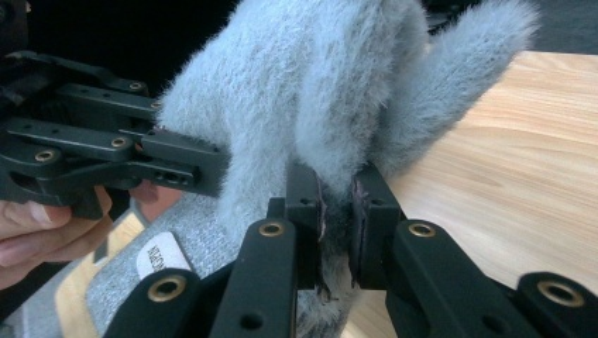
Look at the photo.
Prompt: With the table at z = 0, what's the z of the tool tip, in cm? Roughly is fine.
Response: 18 centimeters

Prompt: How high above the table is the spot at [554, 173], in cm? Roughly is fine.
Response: 0 centimeters

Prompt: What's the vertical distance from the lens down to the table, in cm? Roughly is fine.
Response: 27 centimeters

